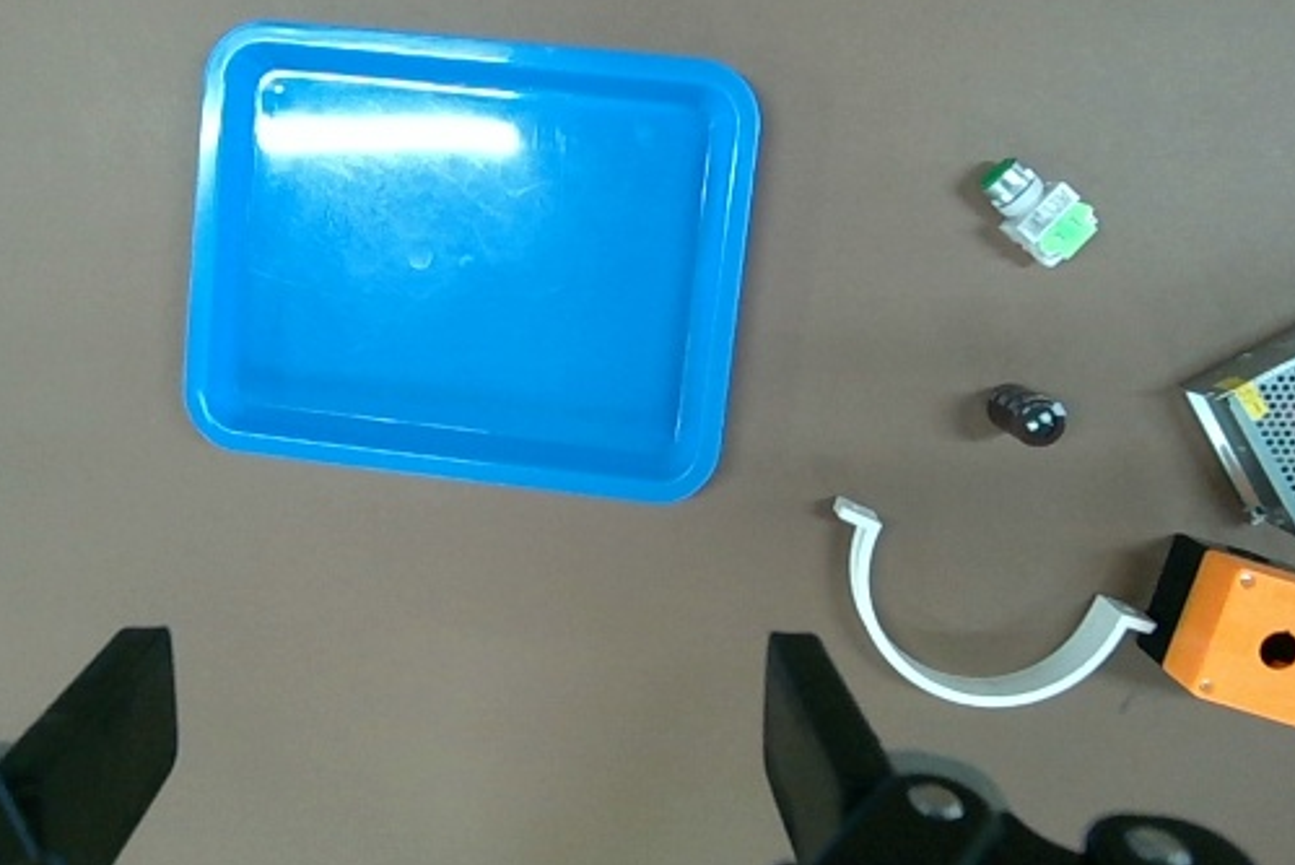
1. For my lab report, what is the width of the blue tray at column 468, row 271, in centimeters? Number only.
33.2
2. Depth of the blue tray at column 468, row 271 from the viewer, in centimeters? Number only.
63.2
